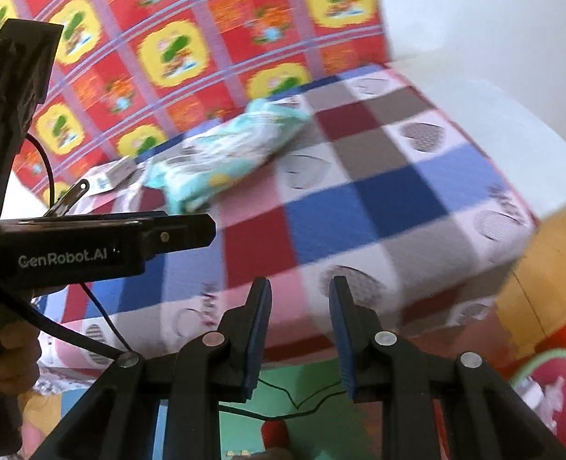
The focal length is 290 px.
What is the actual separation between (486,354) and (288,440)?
0.709m

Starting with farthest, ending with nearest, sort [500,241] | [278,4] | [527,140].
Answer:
[278,4] → [527,140] → [500,241]

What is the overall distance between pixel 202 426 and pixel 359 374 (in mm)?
44

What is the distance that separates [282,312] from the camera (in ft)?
0.755

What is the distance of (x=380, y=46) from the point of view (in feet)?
1.365

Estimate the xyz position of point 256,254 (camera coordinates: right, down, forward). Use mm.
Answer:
(-26, 24, 275)

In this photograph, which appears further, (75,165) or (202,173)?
(75,165)

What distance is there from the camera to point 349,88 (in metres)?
0.405

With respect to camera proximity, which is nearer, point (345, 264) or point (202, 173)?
point (345, 264)

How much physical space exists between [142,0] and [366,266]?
49.2 centimetres

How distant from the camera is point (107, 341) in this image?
0.264 metres

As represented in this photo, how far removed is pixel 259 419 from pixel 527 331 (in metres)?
0.980

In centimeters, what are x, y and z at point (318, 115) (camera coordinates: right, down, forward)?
(5.0, -16.2, 38.1)

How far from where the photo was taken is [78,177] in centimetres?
53.0

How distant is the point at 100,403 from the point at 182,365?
2.8 cm

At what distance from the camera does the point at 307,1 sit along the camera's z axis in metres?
0.347

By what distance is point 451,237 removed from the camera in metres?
0.214

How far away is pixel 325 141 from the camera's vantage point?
33.9 cm

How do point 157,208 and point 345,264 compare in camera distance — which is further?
point 157,208

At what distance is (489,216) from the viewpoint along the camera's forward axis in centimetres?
20.9

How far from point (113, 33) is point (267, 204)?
400 mm

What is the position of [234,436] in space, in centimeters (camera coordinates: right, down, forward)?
(-18.7, 74.7, 82.4)

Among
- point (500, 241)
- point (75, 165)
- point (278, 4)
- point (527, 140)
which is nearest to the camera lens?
point (500, 241)
